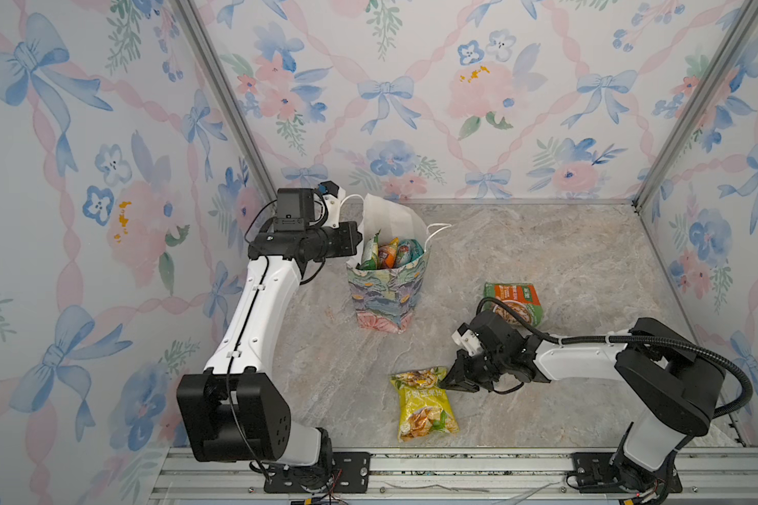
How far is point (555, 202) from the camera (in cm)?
126.0
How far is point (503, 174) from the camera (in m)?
1.192
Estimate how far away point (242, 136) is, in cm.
103.6
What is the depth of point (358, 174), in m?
1.186
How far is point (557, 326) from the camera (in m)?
0.962
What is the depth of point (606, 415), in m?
0.828
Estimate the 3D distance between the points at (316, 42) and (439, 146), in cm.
41.2
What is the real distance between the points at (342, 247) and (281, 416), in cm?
33.5
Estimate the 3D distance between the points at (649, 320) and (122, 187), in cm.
85.2
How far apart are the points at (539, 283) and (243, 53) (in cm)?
93.7
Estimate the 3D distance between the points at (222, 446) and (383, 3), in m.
0.859
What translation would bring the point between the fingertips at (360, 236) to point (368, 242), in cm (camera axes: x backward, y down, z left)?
-5.6, 1.3, -0.8
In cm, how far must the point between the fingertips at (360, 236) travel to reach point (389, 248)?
9.6
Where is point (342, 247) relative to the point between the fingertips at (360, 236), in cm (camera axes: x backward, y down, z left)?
10.1, 2.4, 1.5
